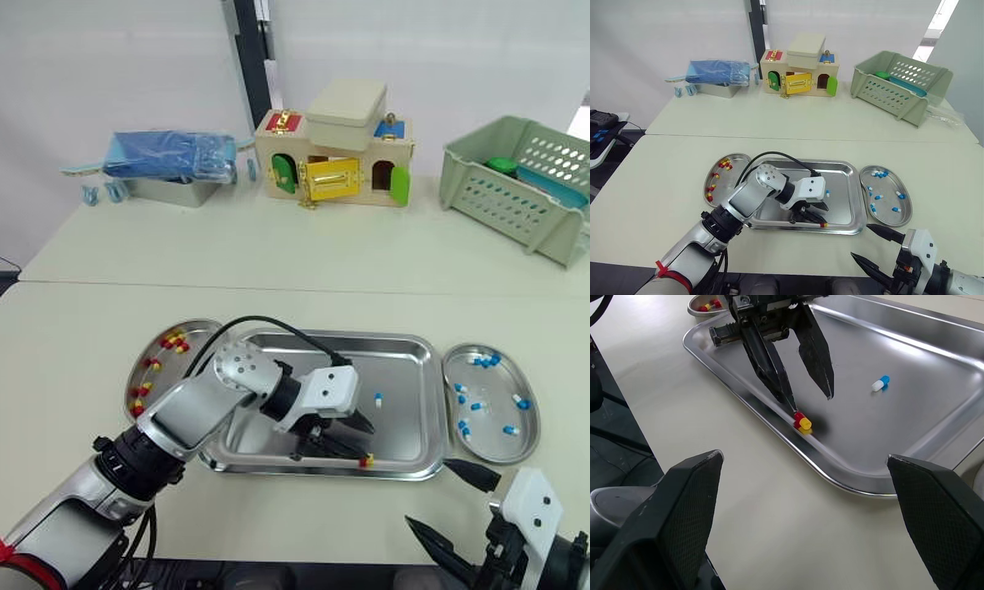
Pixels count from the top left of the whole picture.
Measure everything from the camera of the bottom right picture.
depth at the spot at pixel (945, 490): 7 centimeters
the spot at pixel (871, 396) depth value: 21 centimeters
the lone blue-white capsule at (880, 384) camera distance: 20 centimeters
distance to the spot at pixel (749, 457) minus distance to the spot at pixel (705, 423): -3 centimeters
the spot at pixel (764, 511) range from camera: 16 centimeters
